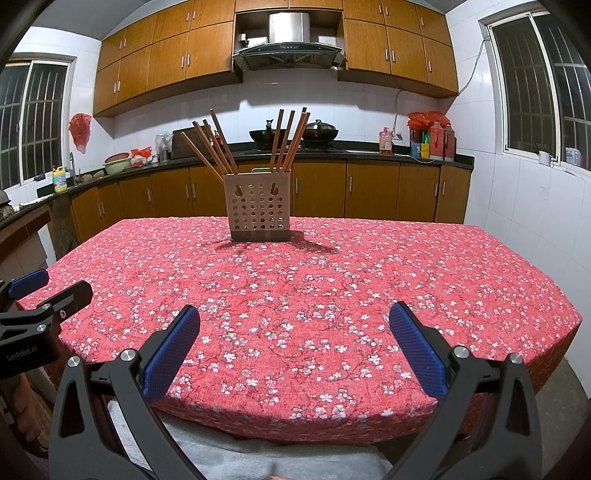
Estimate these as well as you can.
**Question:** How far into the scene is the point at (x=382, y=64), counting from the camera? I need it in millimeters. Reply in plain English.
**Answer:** From the viewpoint of this photo, the point at (x=382, y=64) is 1333 millimeters away.

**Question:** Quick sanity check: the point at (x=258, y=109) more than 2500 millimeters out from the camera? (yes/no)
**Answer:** No

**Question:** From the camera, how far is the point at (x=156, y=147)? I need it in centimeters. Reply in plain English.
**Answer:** The distance from the camera to the point at (x=156, y=147) is 179.2 centimeters.

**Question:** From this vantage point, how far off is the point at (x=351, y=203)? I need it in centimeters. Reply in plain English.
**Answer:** The distance between the lens and the point at (x=351, y=203) is 160.2 centimeters.

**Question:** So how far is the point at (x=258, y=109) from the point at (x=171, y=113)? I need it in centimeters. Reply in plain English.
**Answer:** Going straight from the point at (x=258, y=109) to the point at (x=171, y=113) covers 89.7 centimeters.

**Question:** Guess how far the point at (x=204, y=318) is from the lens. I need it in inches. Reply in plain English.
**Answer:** Looking through the camera, the point at (x=204, y=318) is about 10.0 inches away.

